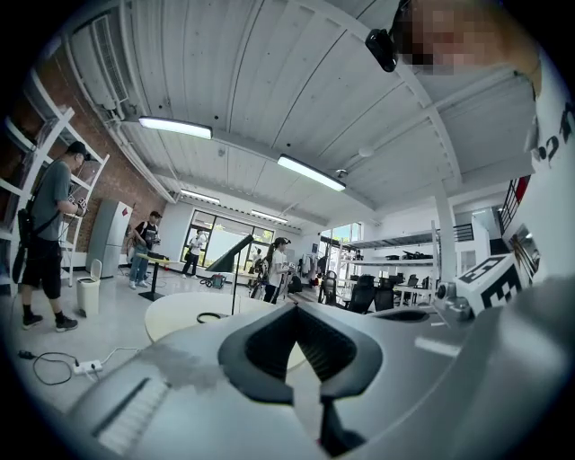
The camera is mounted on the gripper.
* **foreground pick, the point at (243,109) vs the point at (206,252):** The point at (243,109).
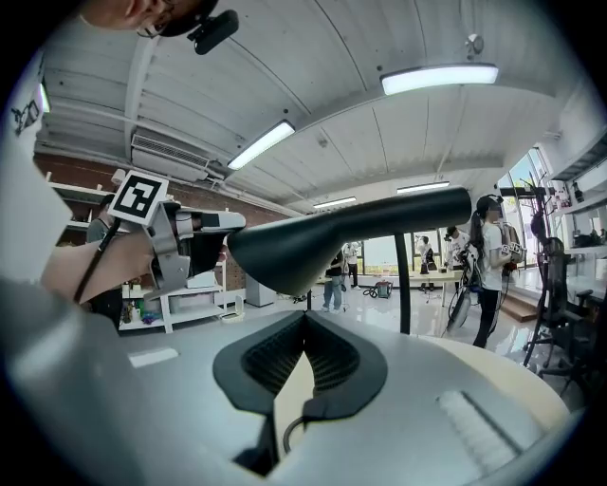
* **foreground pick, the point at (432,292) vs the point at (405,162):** The point at (405,162).
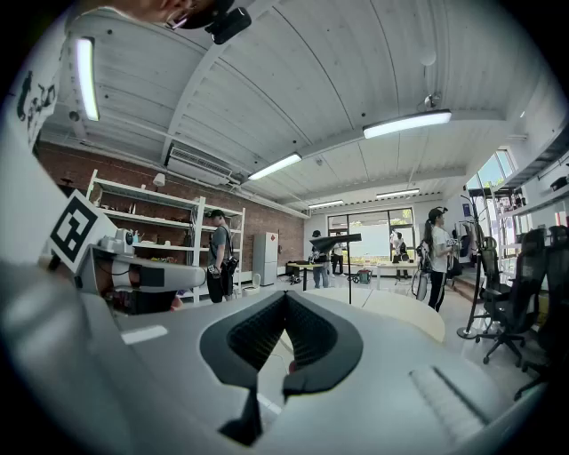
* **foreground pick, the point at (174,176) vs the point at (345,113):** The point at (345,113).
